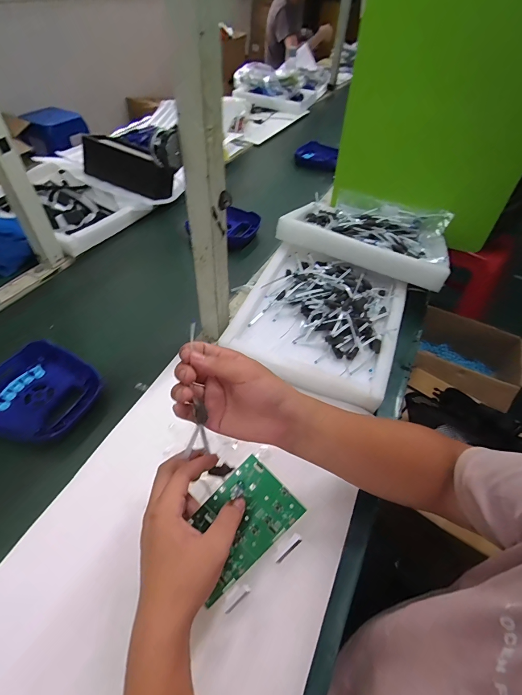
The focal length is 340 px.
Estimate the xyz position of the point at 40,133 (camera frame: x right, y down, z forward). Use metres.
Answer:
(-1.221, -1.187, 1.897)

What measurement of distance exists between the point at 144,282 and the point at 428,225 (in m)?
0.703

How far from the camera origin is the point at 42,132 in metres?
1.890

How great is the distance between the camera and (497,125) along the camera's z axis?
2.295ft

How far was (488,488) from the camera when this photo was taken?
337mm

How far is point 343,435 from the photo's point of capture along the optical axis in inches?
15.37

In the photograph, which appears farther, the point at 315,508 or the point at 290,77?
the point at 290,77

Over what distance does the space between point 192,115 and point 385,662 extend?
61.4cm

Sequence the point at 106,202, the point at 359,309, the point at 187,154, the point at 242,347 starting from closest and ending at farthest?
1. the point at 187,154
2. the point at 242,347
3. the point at 359,309
4. the point at 106,202

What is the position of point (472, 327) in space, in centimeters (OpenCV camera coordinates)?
(87.5, -8.4, 141.6)

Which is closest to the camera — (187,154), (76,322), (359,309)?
(187,154)

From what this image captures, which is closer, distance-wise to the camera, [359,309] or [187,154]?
[187,154]

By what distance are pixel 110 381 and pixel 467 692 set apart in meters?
0.773

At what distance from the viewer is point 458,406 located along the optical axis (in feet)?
2.114

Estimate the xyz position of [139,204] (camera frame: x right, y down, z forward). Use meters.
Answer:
(-0.312, -0.369, 0.882)

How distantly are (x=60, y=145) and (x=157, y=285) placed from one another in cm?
173.1

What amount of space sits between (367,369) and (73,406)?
48.5 centimetres

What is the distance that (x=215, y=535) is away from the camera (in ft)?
1.000

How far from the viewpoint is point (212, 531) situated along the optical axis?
1.002 ft

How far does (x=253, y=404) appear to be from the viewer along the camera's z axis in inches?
13.62

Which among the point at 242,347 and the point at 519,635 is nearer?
the point at 519,635

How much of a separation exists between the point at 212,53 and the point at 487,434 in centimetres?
67.2

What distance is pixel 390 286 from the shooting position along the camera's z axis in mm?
701
